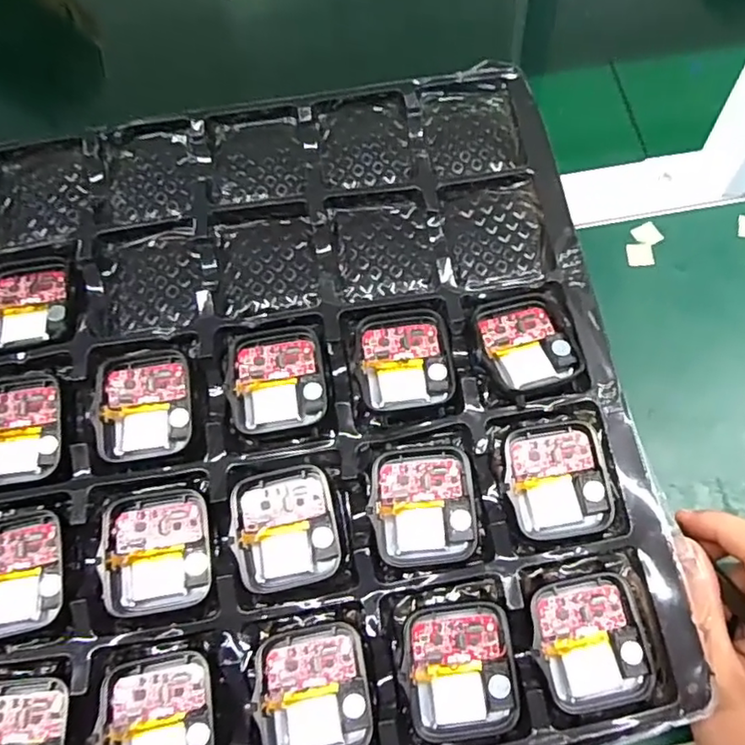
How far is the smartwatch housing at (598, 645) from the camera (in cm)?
20.4
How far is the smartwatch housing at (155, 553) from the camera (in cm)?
21.3
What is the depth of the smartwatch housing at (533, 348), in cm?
23.6
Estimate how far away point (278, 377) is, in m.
0.231
